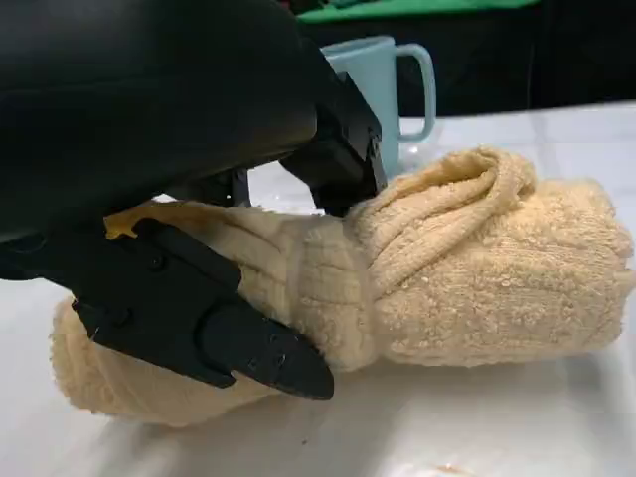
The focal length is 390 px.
What's the range from the camera to the surface at (440, 443)? About 12.4 centimetres from the camera.
how far away is the towel at pixel (477, 268) from the camera in this shot The depth is 10.6 centimetres.
Camera distance of the surface at (191, 437)? The depth is 14.5 centimetres.
Give the depth of the surface at (554, 362) relative to the camera. Maybe 13.9 centimetres.
Identify whichever of the surface at (299, 356) and the surface at (406, 411) lies farther from the camera. The surface at (406, 411) is more distant.
depth from camera for the surface at (543, 63) Roughly 58.6 centimetres from the viewpoint.
